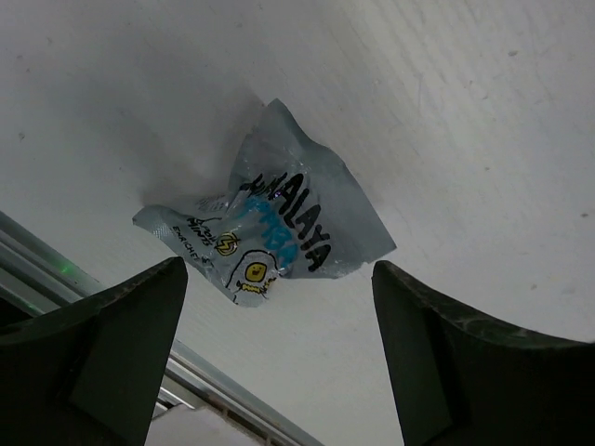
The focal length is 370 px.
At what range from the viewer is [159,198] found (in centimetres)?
17.7

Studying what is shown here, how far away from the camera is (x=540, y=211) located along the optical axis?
0.170 metres

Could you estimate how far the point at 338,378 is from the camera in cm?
24.3

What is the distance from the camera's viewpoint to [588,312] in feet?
0.662

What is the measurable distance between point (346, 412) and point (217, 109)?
0.225m

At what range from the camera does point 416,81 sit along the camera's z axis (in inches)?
5.64

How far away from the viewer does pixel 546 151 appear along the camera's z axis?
0.155 m

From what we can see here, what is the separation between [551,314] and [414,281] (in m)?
0.143

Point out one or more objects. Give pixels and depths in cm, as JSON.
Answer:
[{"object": "silver-blue wrapper", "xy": [270, 228], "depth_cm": 17.0}]

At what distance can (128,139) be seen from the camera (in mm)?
162

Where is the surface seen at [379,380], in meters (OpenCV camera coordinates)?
(0.059, 0.102, 0.241)

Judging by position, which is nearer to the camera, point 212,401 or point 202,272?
point 202,272

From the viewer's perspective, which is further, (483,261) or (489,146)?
(483,261)

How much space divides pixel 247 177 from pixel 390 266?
0.206 ft

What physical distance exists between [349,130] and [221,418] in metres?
0.236

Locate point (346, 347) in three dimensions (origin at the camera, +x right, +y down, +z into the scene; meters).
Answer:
(0.035, 0.075, 0.226)

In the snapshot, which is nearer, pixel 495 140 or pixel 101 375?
pixel 101 375

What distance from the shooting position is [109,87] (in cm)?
15.1
